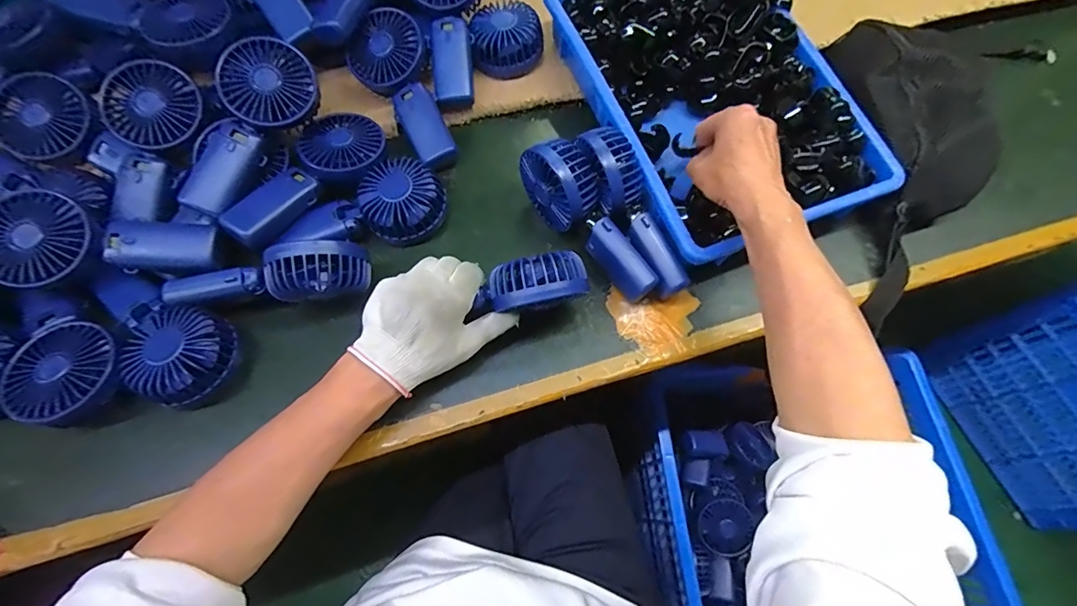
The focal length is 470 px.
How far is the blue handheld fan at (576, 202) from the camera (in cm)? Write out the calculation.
Opposite edges: (537, 143), (631, 302)
Physical size ≈ 17.9 cm
Apparent size = sqrt((631 - 537)^2 + (302 - 143)^2) = 185 px
Depth = focal length * physical size / apparent size = 470 * 17.9 / 185 = 45.5 cm
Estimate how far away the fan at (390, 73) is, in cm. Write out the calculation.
Opposite edges: (381, 7), (429, 166)
Physical size ≈ 18.7 cm
Apparent size = sqrt((429 - 381)^2 + (166 - 7)^2) = 166 px
Depth = focal length * physical size / apparent size = 470 * 18.7 / 166 = 52.9 cm
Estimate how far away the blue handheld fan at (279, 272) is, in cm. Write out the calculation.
Opposite edges: (165, 283), (371, 277)
Physical size ≈ 19.0 cm
Apparent size = sqrt((371 - 165)^2 + (283 - 277)^2) = 206 px
Depth = focal length * physical size / apparent size = 470 * 19.0 / 206 = 43.3 cm
